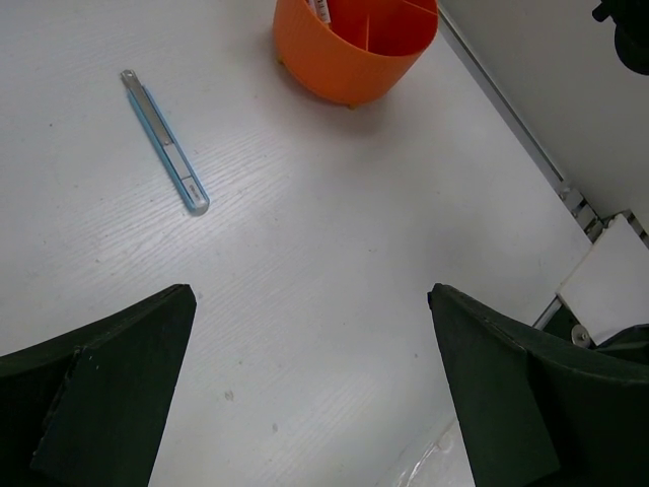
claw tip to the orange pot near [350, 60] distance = 0.268 meters
